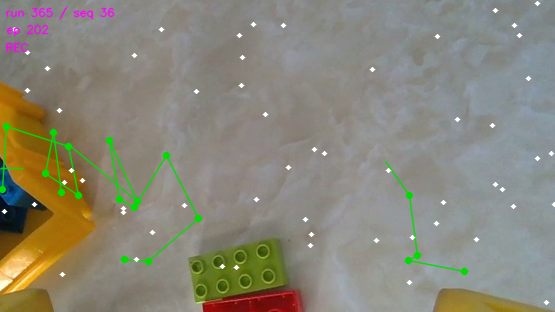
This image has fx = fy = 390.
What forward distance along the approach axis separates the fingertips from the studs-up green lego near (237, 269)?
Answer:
0.133 m
